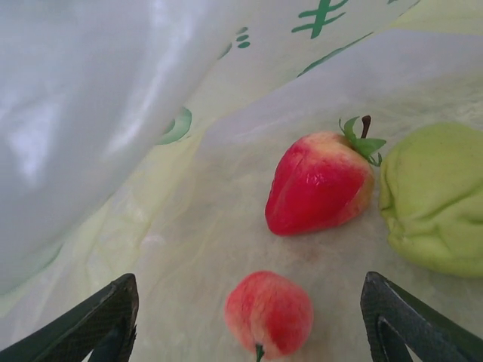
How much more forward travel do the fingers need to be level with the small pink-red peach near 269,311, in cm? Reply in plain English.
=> Ignoring sideways offset, the small pink-red peach near 269,311 is ahead of the fingertips along the approach axis by 2.5 cm.
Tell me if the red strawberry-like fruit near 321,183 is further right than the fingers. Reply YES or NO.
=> YES
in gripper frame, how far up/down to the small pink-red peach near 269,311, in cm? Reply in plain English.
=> The up/down move of the end effector in its own frame that lines it up with the small pink-red peach near 269,311 is 4.0 cm down.
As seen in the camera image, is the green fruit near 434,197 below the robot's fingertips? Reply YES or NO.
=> NO.
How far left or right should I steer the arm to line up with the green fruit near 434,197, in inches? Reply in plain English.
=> The lateral move that lines the hand up with the green fruit near 434,197 is 3.0 in right.
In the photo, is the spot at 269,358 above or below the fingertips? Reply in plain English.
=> In the photo, the spot at 269,358 is below the fingertips.
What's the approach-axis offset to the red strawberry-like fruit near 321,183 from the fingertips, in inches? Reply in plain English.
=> The approach-axis offset between the TCP and the red strawberry-like fruit near 321,183 is 3.1 in.
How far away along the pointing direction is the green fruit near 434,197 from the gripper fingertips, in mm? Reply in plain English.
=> Ignoring sideways offset, the green fruit near 434,197 is ahead of the fingertips along the approach axis by 35 mm.
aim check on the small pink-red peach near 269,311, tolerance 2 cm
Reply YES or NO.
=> NO
